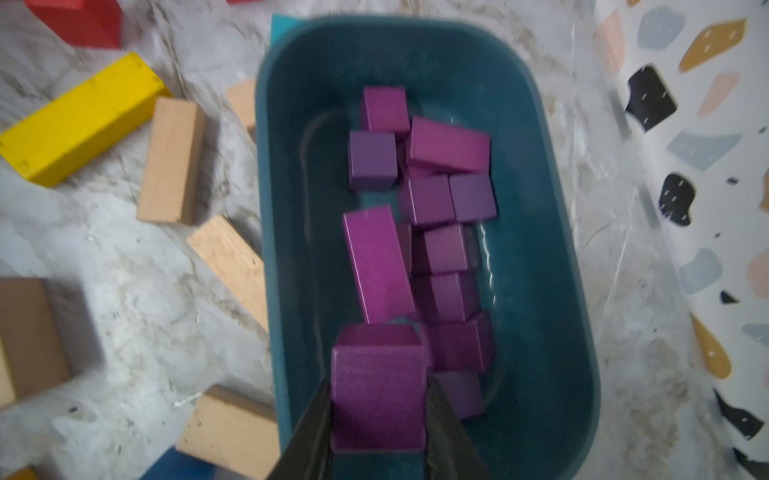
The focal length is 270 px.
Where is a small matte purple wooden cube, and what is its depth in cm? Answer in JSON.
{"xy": [377, 354], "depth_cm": 8.4}
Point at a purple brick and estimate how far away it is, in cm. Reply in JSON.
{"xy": [385, 295], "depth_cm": 15.0}
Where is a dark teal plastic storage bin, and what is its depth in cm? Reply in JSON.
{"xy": [468, 82], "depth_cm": 18.9}
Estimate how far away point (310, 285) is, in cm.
18.3
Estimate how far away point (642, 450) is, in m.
0.218
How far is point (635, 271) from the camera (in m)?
0.242
